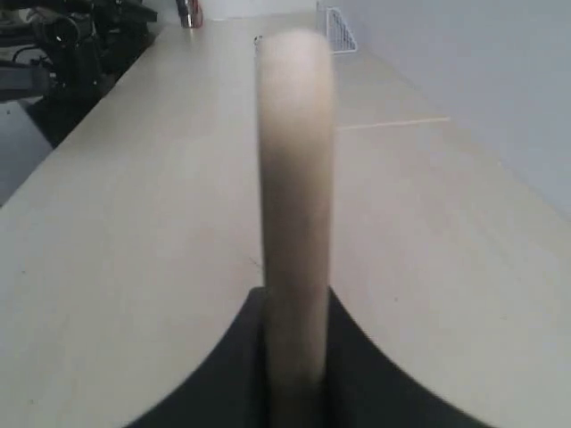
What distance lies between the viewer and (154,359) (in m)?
0.37

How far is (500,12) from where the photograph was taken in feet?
1.96

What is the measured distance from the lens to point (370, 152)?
2.263ft

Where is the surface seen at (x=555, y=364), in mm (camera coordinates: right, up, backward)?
(213, -131, -347)

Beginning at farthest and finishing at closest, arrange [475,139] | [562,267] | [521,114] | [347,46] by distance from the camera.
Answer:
[347,46], [475,139], [521,114], [562,267]

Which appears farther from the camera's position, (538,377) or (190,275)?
(190,275)

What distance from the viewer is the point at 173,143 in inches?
30.12

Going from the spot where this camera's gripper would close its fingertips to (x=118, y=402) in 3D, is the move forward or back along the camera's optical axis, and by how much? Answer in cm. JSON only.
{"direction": "forward", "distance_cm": 21.8}

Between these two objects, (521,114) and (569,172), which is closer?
(569,172)

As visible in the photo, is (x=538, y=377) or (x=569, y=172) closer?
(x=538, y=377)

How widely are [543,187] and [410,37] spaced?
50.9 cm

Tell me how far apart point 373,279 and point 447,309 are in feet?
0.24

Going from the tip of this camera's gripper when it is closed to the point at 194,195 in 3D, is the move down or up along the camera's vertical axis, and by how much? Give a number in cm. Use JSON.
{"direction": "up", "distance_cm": 3.6}

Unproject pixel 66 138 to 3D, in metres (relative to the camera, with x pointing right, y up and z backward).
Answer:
(-0.397, 0.107, -0.810)

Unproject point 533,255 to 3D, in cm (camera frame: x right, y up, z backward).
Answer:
(25.9, -6.0, -46.1)

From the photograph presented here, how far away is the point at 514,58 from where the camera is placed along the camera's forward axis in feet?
1.90

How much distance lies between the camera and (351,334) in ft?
0.30

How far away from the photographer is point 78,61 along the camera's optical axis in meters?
1.01

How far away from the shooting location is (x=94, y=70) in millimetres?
1048

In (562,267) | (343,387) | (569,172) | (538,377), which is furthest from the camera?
(569,172)

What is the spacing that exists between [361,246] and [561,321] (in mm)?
192

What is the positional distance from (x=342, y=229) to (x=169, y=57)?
1038 mm

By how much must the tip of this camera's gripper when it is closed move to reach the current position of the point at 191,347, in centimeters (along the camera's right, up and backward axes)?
(-8.1, -9.5, -25.9)

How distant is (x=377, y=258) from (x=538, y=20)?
0.34m

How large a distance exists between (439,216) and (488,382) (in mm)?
229

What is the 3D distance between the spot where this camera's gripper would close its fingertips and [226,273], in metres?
0.35

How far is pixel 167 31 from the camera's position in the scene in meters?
1.74
